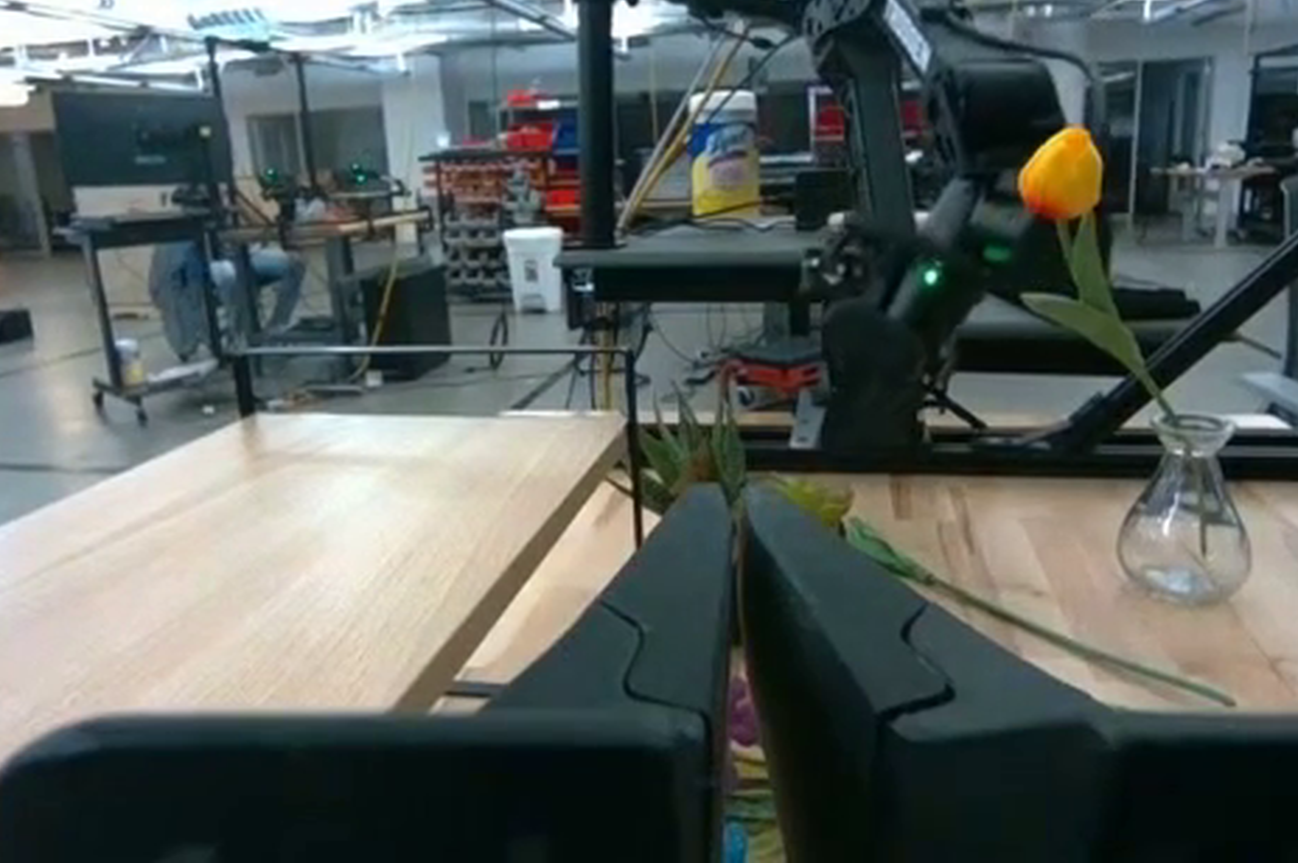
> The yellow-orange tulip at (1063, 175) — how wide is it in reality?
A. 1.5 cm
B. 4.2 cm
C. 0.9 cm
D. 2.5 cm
B. 4.2 cm
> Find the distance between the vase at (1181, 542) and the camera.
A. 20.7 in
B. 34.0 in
A. 20.7 in
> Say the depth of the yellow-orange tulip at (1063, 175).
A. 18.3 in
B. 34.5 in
A. 18.3 in
